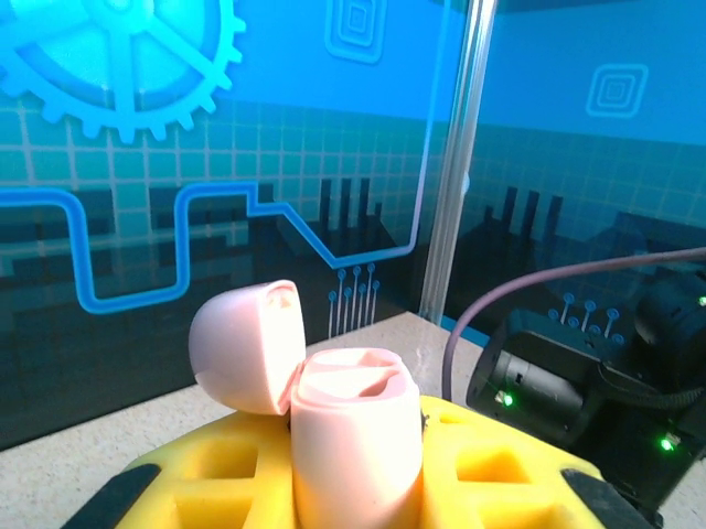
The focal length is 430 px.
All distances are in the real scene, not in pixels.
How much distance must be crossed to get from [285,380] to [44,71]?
1.624 ft

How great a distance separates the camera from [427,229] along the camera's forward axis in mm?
904

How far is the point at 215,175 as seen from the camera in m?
0.565

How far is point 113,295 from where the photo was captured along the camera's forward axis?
1.708ft

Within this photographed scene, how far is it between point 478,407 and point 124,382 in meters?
0.487

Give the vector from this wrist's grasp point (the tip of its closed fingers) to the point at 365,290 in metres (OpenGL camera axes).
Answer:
(0.023, -0.017, -0.736)

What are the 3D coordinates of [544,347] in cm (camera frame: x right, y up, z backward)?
(10.8, -4.8, -24.2)

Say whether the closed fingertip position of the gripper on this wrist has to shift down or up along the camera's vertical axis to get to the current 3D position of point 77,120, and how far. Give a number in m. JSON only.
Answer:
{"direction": "up", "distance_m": 0.185}

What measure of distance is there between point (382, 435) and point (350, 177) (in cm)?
67.7

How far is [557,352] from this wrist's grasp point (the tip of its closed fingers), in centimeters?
18.7

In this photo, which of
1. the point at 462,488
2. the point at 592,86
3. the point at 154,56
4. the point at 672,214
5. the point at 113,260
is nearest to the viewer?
the point at 462,488

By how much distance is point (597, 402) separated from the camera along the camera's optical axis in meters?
0.240

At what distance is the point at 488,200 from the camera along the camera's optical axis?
0.844 m

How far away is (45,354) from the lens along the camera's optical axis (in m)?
0.488

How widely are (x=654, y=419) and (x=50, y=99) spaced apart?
56.5 cm

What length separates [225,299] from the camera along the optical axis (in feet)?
0.251

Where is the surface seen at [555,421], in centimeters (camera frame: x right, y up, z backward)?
(11.5, -9.0, -24.2)

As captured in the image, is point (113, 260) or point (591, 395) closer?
point (591, 395)

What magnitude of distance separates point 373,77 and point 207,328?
0.694 meters

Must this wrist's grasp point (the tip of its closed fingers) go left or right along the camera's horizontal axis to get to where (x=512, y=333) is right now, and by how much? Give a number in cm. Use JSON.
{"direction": "right", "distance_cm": 9.1}

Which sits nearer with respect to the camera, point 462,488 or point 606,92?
point 462,488

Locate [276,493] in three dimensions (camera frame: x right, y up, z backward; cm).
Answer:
(-1.1, -3.4, -6.3)

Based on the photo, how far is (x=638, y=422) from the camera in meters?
0.235

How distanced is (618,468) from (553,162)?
0.610 meters

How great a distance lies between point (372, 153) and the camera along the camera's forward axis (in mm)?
738

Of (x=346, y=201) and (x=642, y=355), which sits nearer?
(x=642, y=355)

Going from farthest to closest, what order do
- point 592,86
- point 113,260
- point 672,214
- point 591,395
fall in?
1. point 592,86
2. point 672,214
3. point 113,260
4. point 591,395
